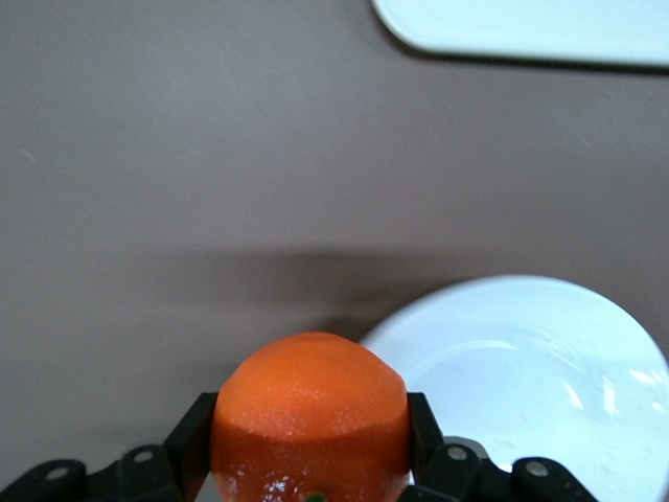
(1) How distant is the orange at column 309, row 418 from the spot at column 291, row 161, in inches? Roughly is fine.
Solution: 5 inches
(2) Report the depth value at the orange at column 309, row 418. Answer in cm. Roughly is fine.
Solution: 12 centimetres.
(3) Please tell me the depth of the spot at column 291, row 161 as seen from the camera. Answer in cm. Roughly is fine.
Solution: That's 21 centimetres.
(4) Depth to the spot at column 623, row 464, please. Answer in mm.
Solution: About 259 millimetres.
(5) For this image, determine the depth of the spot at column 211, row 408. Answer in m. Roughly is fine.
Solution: That's 0.14 metres.
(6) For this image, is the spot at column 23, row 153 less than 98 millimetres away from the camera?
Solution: no
